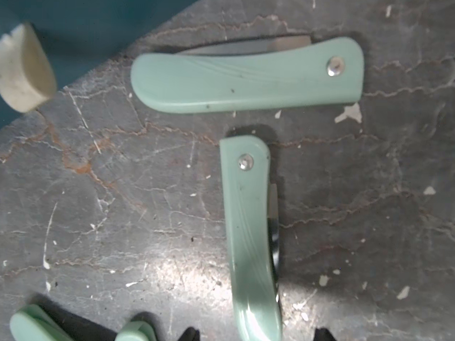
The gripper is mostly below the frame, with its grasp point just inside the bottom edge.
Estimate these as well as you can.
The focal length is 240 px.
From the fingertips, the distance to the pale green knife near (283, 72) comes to 9.9 centimetres.
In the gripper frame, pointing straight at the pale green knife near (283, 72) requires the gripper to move up.
